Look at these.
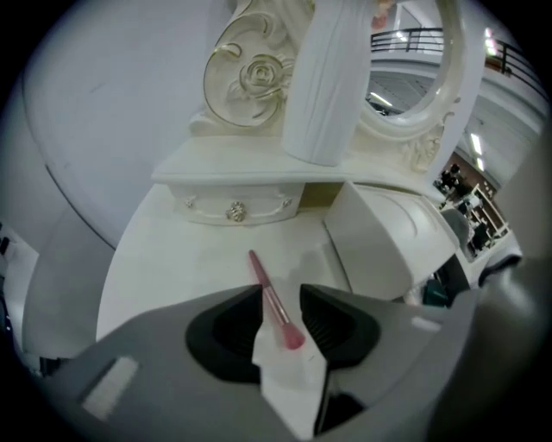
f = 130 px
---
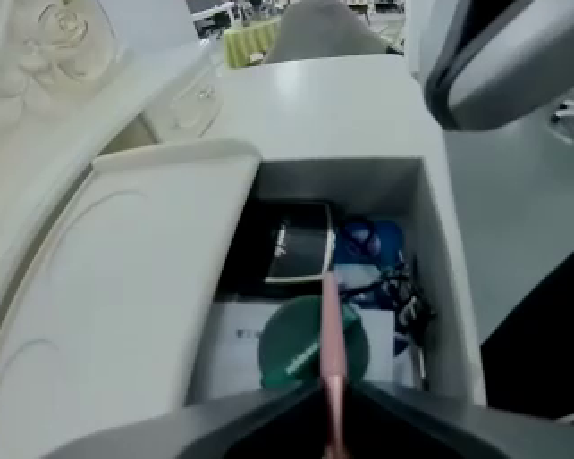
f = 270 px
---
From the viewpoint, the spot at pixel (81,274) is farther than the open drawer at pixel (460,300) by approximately 43 mm.
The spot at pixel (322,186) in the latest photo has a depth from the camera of 173 mm.
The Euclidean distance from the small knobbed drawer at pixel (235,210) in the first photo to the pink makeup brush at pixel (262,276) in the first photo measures 84 mm.
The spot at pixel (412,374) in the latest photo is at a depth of 124 mm.
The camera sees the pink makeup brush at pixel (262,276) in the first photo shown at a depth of 142 mm.
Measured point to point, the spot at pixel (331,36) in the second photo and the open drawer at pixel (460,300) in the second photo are 1179 mm apart.
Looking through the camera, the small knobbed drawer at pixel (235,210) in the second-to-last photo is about 149 mm away.
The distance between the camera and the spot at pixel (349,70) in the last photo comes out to 398 mm.
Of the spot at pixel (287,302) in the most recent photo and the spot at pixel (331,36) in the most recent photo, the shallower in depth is the spot at pixel (287,302) in the most recent photo.
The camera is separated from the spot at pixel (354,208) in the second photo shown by 180 mm.
